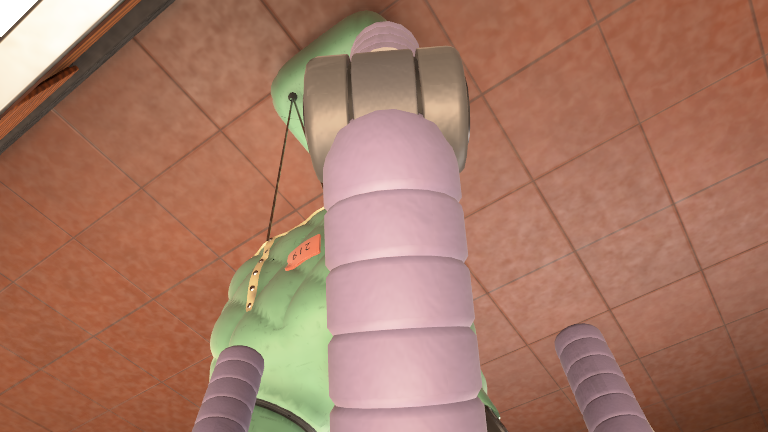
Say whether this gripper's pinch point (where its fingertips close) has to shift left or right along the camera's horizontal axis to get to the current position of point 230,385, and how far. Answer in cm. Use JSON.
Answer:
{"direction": "left", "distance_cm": 4.6}

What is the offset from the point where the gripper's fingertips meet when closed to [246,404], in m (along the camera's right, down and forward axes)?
(-0.042, 0.036, 0.001)

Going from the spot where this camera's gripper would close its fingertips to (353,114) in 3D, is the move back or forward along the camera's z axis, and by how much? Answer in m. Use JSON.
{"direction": "back", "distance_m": 0.085}

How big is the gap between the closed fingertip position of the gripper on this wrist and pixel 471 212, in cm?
187.6

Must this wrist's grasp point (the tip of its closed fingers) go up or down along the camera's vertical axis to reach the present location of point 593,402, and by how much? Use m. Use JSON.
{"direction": "down", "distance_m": 0.032}

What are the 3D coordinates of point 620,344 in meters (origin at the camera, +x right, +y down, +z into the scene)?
(1.168, 0.635, 2.420)

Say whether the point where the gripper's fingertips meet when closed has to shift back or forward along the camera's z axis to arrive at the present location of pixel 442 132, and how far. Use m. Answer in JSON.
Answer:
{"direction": "back", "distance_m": 0.084}

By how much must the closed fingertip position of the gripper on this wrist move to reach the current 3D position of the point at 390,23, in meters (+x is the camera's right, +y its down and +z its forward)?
(-0.004, -0.051, -0.040)

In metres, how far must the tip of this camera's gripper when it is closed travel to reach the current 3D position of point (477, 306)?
2.214

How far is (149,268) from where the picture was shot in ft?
6.951

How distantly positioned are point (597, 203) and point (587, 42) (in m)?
0.653

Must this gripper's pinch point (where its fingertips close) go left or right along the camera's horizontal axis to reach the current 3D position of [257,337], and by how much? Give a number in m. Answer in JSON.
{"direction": "left", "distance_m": 0.177}

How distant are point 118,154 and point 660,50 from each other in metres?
1.935

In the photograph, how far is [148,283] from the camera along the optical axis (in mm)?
2166

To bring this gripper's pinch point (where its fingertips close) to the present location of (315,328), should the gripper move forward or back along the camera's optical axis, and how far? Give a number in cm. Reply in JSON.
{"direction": "forward", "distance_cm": 50.7}

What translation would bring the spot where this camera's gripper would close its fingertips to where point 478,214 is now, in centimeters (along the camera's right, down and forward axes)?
(37.7, -2.1, 184.9)

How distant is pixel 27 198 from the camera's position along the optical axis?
1.916 m

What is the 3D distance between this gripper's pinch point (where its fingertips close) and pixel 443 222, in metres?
0.090

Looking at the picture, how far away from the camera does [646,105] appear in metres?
1.730

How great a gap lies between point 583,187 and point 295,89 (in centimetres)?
116.5
